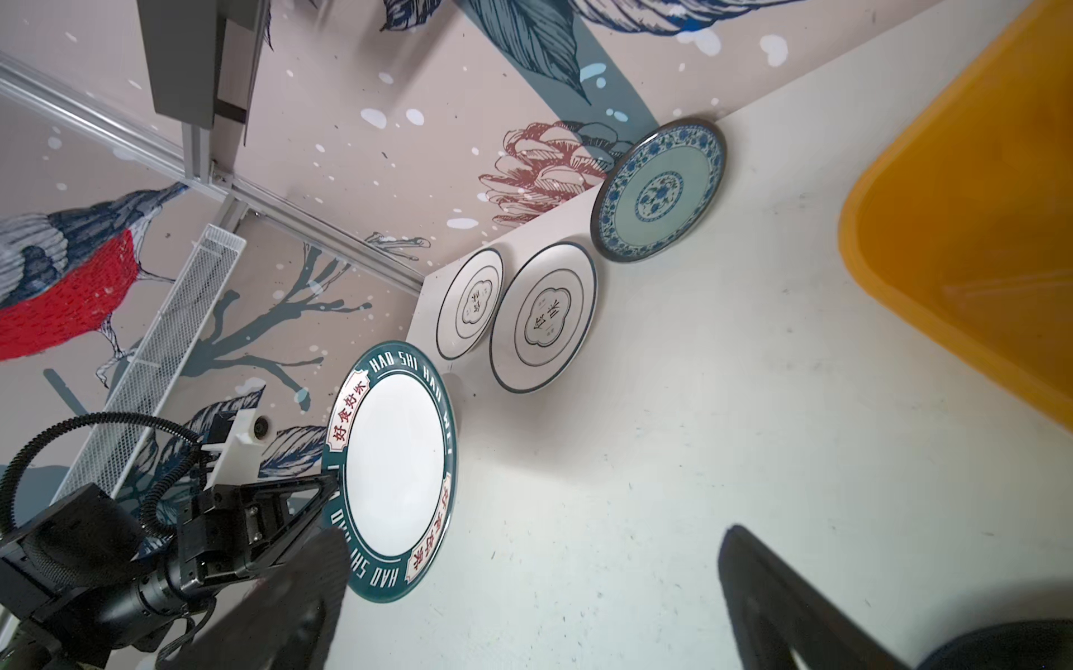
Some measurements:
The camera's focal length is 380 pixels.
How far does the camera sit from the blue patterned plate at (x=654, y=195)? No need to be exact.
15 inches.
